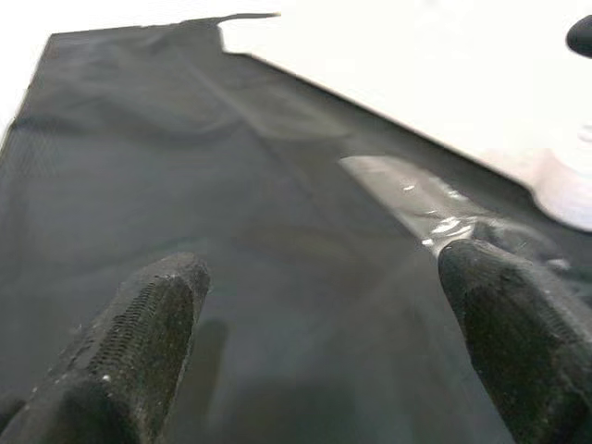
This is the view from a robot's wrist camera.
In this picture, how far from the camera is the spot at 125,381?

2.4 in

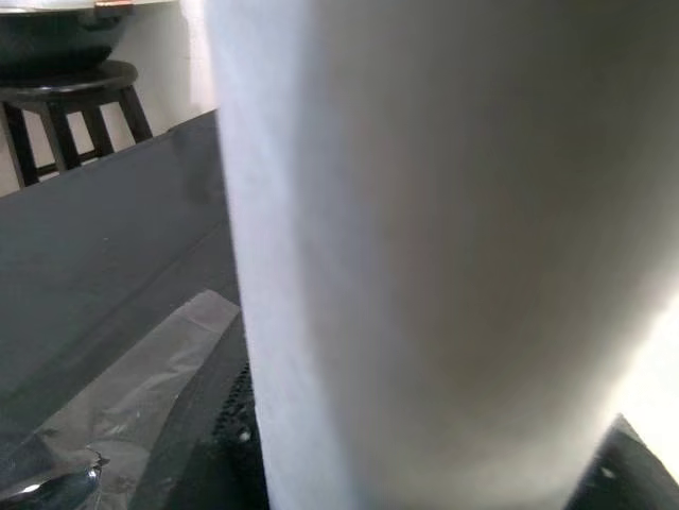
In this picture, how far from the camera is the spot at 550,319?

1.9 in

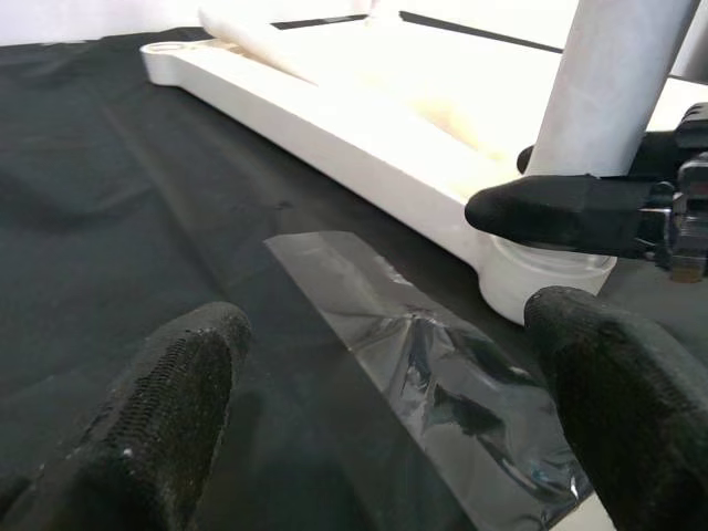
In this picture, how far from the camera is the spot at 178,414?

2.7 in

